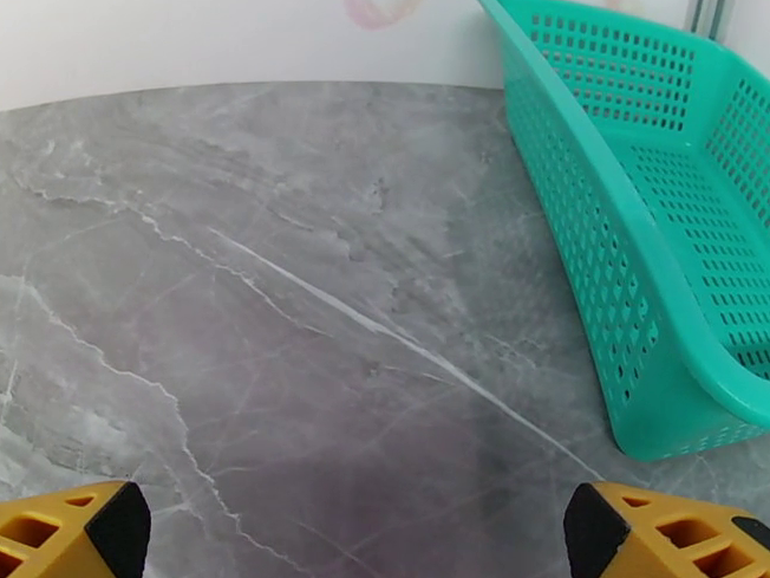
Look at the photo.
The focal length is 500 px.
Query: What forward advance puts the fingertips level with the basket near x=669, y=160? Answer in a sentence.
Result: The basket lies ahead of the gripper tips, along the gripper axis, by 11.7 inches.
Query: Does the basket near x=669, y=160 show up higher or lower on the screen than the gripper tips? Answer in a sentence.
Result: The basket near x=669, y=160 is higher in the camera image.
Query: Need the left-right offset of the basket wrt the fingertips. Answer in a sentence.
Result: The off-center distance of the basket from the gripper centerline is 10.3 inches right.
